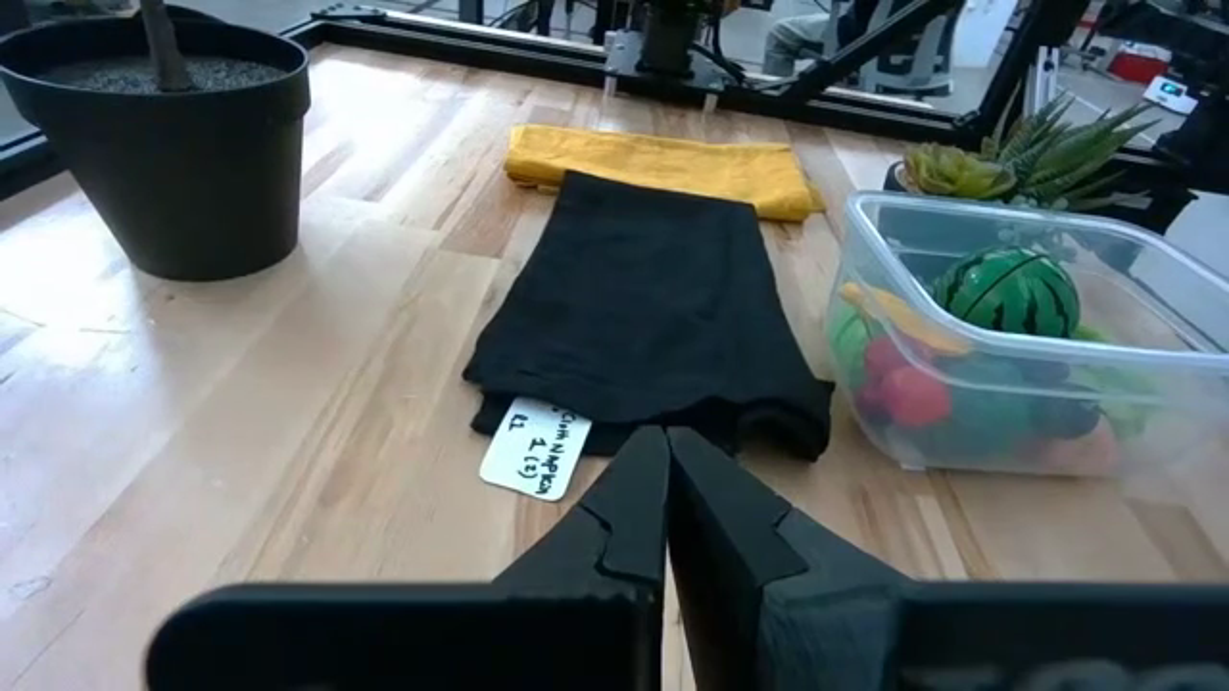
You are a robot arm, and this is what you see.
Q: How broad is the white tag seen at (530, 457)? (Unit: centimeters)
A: 3.5 centimeters
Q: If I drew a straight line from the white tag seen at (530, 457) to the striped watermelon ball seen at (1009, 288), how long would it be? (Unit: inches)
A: 8.9 inches
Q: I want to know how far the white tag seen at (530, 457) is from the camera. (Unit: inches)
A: 9.9 inches
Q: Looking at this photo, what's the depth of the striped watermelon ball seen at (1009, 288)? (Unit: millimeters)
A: 280 millimeters
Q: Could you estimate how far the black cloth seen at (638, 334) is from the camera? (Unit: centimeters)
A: 31.7 centimeters
